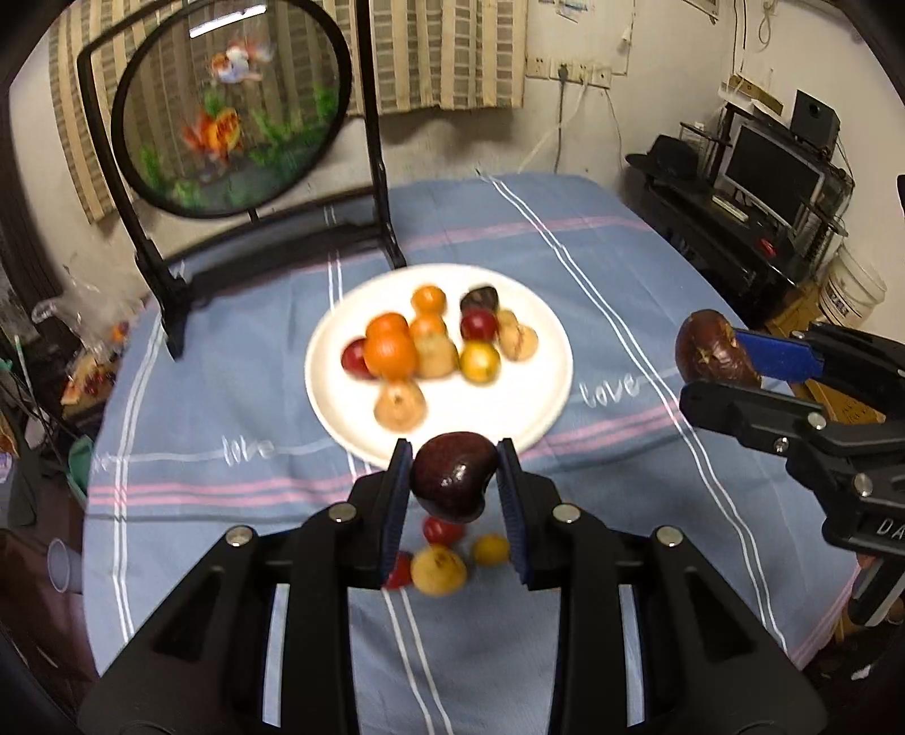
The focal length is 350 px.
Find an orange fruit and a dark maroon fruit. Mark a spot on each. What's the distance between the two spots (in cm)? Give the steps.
Orange fruit: at (391, 355), depth ≈ 28.2 cm
Dark maroon fruit: at (453, 468), depth ≈ 10.3 cm
Gap in the image plane ≈ 6.2 cm
Depth gap = 28.2 - 10.3 = 17.9 cm
Total distance = √(gap in the image plane² + depth gap²) = √(6.2² + 17.9²) = 18.9 cm
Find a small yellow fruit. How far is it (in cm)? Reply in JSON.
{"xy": [438, 570], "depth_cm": 20.3}
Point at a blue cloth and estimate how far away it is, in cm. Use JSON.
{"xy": [212, 440], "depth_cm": 28.8}
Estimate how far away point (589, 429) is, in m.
0.299
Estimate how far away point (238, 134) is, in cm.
27.7
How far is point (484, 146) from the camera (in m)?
0.986
